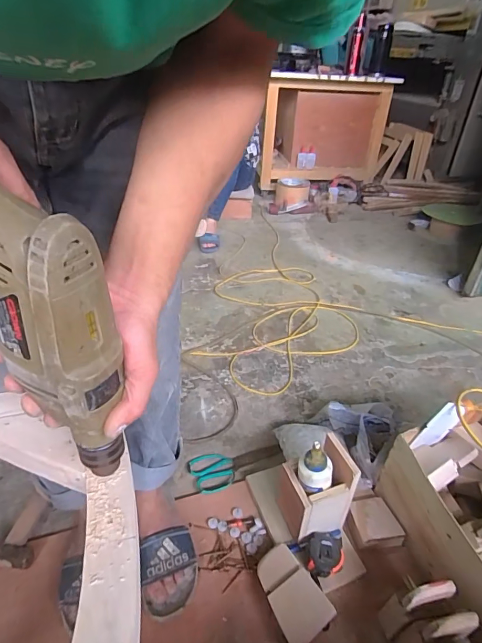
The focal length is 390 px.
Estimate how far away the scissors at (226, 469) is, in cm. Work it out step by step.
Edges: (193, 477), (281, 452)
Actual span across the view ~ 21.8 cm
Apparent span = sqrt((281 - 193)**2 + (477 - 452)**2) = 91 px
Depth = focal length * actual span / apparent span = 390 * 21.8 / 91 = 93.4 cm
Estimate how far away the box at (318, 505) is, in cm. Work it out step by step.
Edges: (327, 432), (327, 532)
Actual span across the view ~ 19.4 cm
Apparent span = 532 - 432 = 100 px
Depth = focal length * actual span / apparent span = 390 * 19.4 / 100 = 75.7 cm
